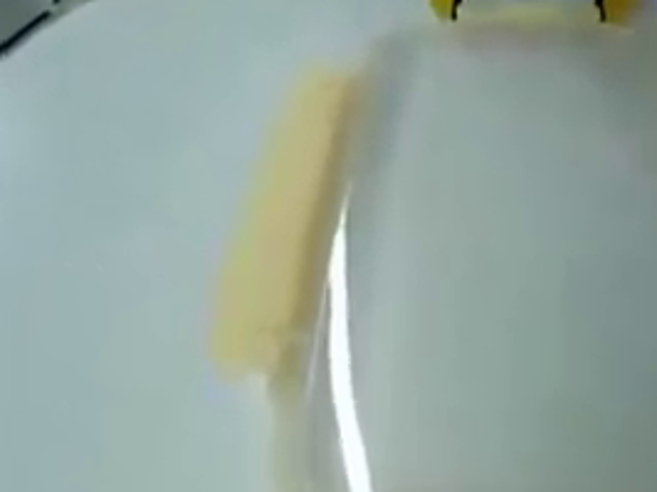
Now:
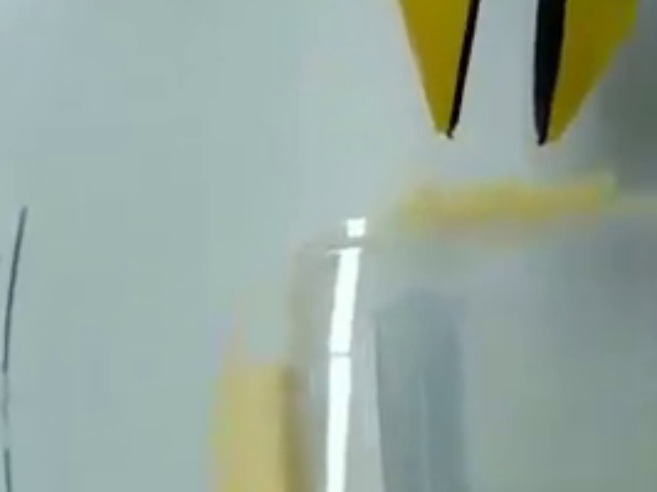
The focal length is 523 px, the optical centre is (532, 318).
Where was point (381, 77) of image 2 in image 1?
[355, 489]
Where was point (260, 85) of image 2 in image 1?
[147, 470]
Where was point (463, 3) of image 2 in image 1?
moved
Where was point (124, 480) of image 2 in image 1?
out of view
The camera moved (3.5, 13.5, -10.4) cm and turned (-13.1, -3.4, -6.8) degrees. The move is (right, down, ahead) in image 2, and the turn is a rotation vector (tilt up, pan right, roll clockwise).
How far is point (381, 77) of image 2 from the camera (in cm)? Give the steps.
Match in image 1: (355, 489)
Lens distortion: too large to triangulate
Depth ≈ 24.5 cm
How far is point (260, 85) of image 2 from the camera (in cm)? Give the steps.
Match in image 1: (147, 470)
Lens distortion: too large to triangulate
Depth ≈ 24.7 cm
